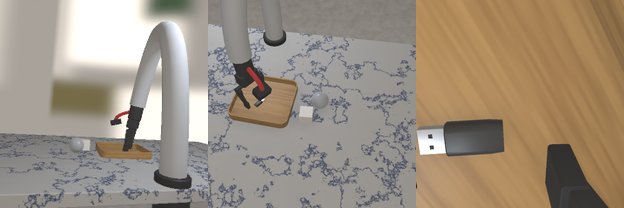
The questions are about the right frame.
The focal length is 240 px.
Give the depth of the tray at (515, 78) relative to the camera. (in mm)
Close to 106 millimeters.
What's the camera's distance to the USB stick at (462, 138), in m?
Somewhere near 0.102 meters.
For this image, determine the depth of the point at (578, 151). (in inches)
It's 4.7 inches away.
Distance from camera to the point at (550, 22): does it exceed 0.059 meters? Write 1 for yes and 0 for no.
1
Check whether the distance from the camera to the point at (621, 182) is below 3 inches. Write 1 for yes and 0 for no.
0
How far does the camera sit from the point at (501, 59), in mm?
About 104 millimeters.
